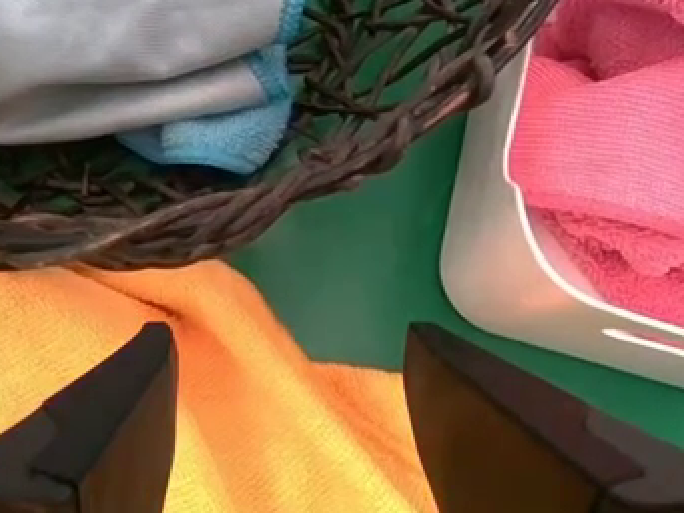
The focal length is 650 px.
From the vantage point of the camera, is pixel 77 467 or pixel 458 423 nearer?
pixel 77 467

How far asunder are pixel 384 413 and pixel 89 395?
0.531ft

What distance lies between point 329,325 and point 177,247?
0.122 metres

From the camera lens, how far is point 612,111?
22.7cm

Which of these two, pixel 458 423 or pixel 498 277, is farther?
pixel 498 277

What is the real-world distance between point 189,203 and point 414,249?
143 mm

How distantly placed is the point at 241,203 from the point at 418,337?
1.96 inches

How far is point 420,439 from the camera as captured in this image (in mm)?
102

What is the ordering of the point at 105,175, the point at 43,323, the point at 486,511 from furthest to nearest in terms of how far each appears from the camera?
the point at 105,175
the point at 43,323
the point at 486,511

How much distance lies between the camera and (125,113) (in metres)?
0.209

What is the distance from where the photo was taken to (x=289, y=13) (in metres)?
0.197

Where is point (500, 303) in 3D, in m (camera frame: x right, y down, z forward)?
(0.049, 0.015, 0.219)

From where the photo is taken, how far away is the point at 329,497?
0.206m

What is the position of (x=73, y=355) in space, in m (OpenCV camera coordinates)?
(-0.082, 0.031, 0.188)

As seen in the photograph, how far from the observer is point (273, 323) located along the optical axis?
225 mm

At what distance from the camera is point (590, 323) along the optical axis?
20.2 centimetres

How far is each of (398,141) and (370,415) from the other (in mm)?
110

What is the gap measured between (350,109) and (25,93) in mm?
113

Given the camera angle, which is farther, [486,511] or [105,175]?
[105,175]

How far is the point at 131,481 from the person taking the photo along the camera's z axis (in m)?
0.071

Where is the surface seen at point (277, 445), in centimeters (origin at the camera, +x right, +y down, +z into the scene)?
(-2.1, 6.1, 20.8)

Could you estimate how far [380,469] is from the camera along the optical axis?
206 mm

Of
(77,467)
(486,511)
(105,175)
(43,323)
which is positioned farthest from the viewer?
(105,175)
